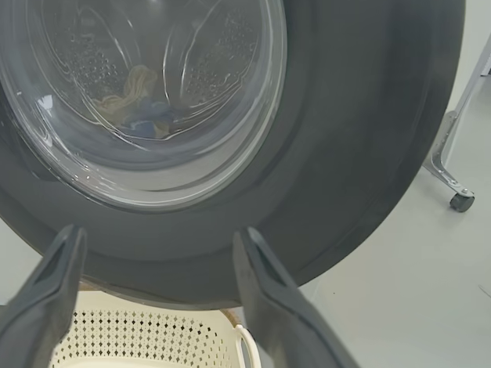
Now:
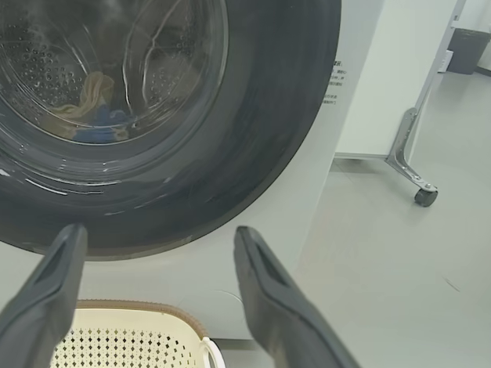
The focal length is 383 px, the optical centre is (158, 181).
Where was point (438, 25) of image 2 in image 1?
[487, 29]
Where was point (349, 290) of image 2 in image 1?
[379, 291]
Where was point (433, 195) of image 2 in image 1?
[469, 200]
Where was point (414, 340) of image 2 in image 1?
[444, 345]
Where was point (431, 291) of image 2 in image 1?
[463, 297]
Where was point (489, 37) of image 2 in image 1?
out of view
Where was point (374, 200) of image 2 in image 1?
[408, 203]
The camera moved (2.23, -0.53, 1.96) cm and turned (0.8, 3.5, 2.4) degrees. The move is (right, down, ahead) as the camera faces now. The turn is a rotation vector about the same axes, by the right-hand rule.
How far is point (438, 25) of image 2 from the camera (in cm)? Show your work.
In image 1: (487, 29)
Lens distortion: too large to triangulate
Depth by eye ≈ 104.7 cm
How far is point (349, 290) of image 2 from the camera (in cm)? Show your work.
In image 1: (379, 291)
Lens distortion: small
Without the rotation = (379, 291) rotated by (-0.8, -3.5, -2.4) degrees = (354, 284)
Shift in y = 284 - 290 = -6 px, too small to triangulate
Depth by eye ≈ 79.7 cm
